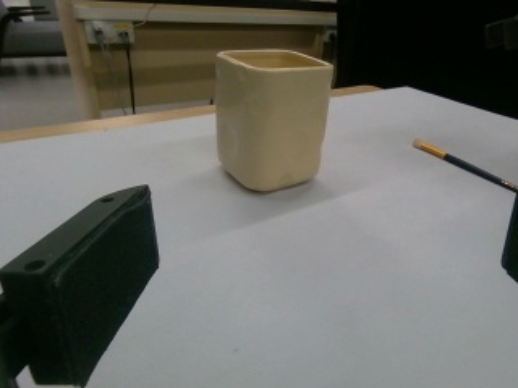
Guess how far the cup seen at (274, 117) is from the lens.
approx. 28.1 centimeters
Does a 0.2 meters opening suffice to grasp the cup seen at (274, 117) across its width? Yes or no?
yes
